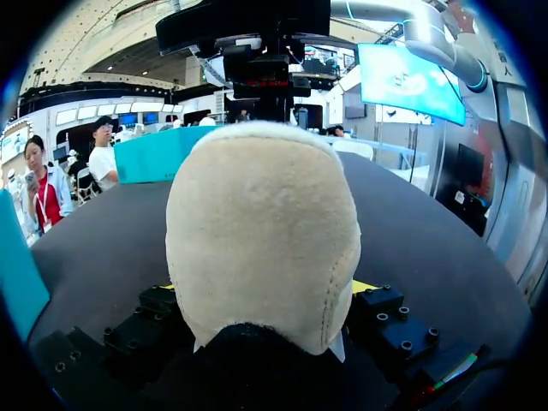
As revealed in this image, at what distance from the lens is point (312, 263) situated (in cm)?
4.9

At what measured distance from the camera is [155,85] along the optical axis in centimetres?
508.1

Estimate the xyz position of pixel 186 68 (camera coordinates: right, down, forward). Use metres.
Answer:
(-3.448, -5.647, 4.988)

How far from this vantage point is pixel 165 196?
33.0 cm

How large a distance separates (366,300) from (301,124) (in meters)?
3.78

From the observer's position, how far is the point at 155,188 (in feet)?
1.25

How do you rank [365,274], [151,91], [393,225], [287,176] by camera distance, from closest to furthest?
1. [287,176]
2. [365,274]
3. [393,225]
4. [151,91]

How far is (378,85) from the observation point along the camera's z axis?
3.634 feet

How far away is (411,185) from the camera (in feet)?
1.35

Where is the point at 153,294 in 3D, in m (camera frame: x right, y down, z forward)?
(-0.061, 0.043, 0.070)

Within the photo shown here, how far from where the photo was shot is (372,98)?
1203 mm

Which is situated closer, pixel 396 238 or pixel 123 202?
pixel 396 238

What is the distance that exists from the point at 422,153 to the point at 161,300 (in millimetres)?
2864

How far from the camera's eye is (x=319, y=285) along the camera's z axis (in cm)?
5.0

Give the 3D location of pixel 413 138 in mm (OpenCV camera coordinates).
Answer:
(2780, -1406, 2539)

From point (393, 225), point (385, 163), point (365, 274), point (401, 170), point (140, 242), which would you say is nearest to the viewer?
point (365, 274)

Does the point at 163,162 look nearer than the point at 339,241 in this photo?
No

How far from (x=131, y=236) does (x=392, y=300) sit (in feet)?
0.94

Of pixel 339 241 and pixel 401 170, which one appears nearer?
pixel 339 241

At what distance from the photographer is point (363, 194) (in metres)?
0.33

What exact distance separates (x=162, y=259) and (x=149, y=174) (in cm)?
38.3

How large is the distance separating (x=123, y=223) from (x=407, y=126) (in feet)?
14.11

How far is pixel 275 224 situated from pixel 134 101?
838.5 centimetres
